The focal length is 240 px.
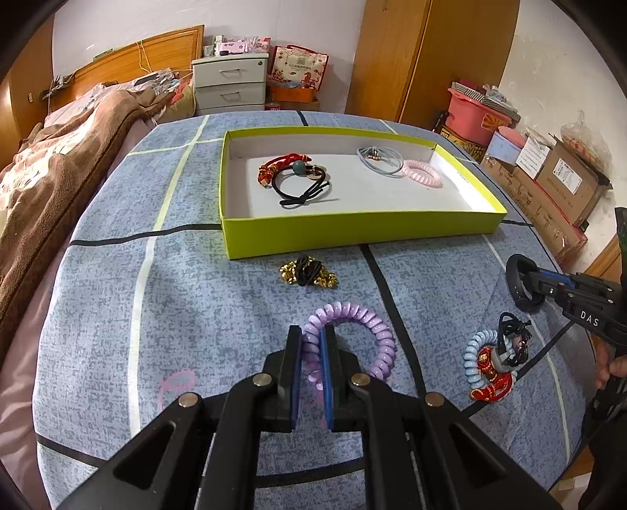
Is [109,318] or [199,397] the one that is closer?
[199,397]

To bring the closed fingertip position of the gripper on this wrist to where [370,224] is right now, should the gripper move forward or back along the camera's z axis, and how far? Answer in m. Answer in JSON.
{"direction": "forward", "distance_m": 0.024}

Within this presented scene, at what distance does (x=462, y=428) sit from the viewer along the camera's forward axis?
1.88 inches

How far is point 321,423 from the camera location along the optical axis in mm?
100

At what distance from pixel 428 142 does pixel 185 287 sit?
33.3 centimetres

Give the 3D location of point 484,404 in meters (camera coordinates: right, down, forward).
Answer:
(0.112, 0.085, 0.105)

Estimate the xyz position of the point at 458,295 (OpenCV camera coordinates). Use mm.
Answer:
(112, 19, 157)

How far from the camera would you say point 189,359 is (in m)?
0.110

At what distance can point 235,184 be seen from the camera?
0.198 metres

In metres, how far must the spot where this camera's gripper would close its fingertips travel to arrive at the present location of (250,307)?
0.036

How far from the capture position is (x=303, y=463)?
0.280ft

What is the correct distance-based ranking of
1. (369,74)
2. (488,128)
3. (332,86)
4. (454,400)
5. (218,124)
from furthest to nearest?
(332,86)
(369,74)
(488,128)
(218,124)
(454,400)

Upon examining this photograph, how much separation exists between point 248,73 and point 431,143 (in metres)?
1.136

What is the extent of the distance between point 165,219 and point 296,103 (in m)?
1.530

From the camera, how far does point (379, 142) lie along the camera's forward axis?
0.260 metres

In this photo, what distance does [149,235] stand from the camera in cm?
15.4

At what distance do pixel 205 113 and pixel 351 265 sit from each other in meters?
1.350

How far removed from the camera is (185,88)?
88.5cm

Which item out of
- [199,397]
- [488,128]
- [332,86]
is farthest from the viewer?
[332,86]

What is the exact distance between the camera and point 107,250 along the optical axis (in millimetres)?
138

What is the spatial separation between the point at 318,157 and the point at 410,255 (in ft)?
0.496

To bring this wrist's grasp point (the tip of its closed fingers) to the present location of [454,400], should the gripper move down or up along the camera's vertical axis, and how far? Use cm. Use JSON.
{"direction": "down", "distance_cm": 4.2}

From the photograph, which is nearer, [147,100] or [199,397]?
[199,397]

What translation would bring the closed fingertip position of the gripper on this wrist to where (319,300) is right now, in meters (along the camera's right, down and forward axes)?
(0.006, -0.017, 0.012)

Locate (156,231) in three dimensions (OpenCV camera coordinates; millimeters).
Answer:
(-118, -30, 157)

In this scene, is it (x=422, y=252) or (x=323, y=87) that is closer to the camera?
(x=422, y=252)

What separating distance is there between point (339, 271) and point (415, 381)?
0.084 metres
